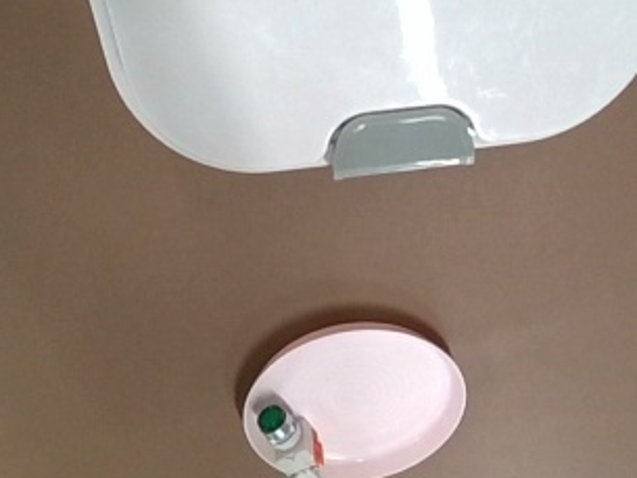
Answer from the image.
Question: Give an estimate of the distance between the surface at x=475, y=126 and the surface at x=619, y=130. [cm] Round it.
Answer: 23 cm

Question: How far does the surface at x=475, y=126 lie from the point of view of this shot in cm? Round it.
Answer: 36 cm

Question: Camera distance of the surface at x=63, y=109 in cm? Round it.
Answer: 50 cm

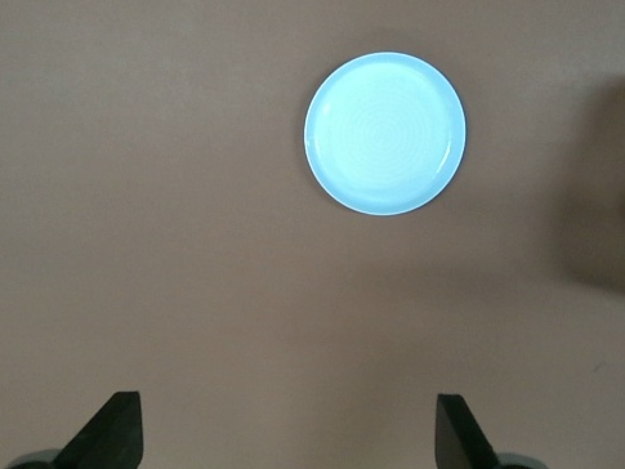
Question: Give an estimate of the distance between the surface at x=517, y=330 and the surface at x=202, y=28. [cm] Round it.
Answer: 54 cm

Question: How far does the surface at x=339, y=273 lie from the point of view of this shot in cm? Round it.
Answer: 63 cm

Question: Camera distance of the surface at x=356, y=383 in cm? Round it.
Answer: 67 cm

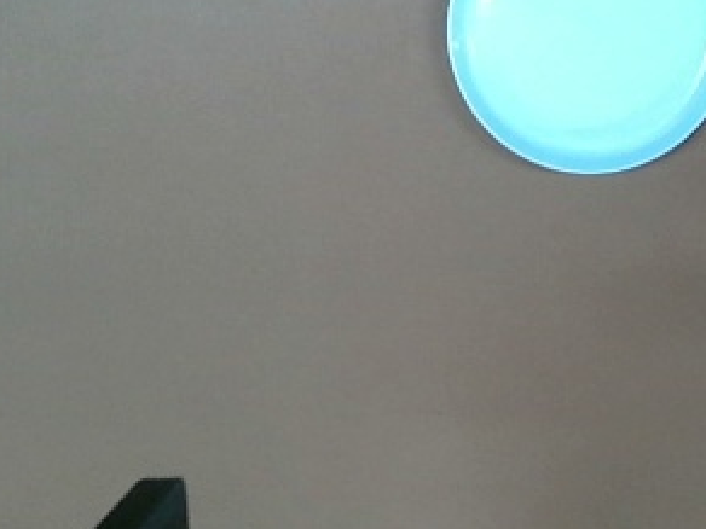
Question: Give an estimate of the distance between the surface at x=658, y=332 and the surface at x=639, y=64. [cm] Round it.
Answer: 19 cm

Question: How far does the surface at x=346, y=414 lie from the point of view of this shot in cm? Round it.
Answer: 69 cm

Question: Camera distance of the surface at x=649, y=92 in cm? Round it.
Answer: 59 cm

